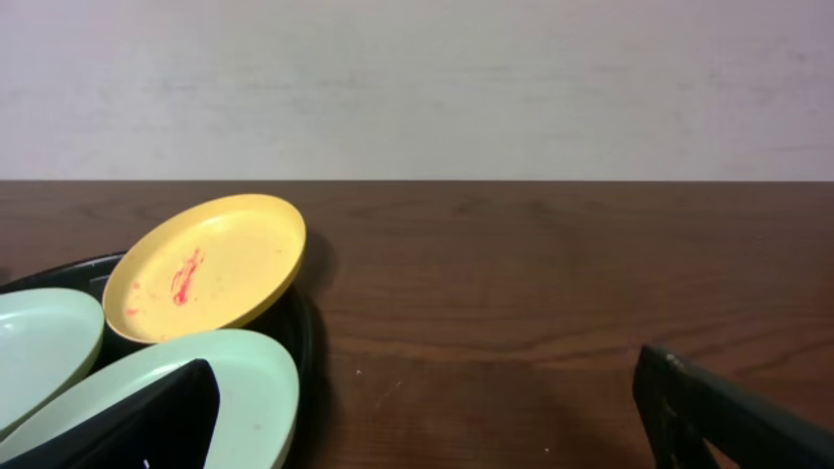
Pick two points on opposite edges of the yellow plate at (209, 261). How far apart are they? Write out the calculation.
Actual size ≈ 17.8 cm
Edge pixels: (104, 288), (303, 247)
Size in the image = √((303 − 104)² + (288 − 247)²) = 203 px
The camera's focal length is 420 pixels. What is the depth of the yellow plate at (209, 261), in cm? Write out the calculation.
Distance from the camera = focal length × actual size ÷ size in the image = 420 × 17.8 ÷ 203 = 36.8 cm
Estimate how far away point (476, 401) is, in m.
0.29
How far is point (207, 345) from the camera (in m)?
0.31
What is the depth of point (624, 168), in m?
0.57
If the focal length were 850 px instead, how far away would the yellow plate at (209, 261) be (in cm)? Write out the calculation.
Distance from the camera = focal length × actual size ÷ size in the image = 850 × 17.8 ÷ 203 = 74.5 cm
